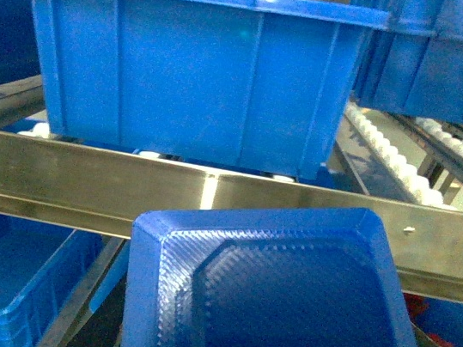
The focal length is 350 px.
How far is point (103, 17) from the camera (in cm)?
31.8
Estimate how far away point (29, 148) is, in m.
0.326
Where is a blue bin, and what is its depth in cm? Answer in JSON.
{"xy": [335, 309], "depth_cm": 6.2}
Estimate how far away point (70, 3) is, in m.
0.318
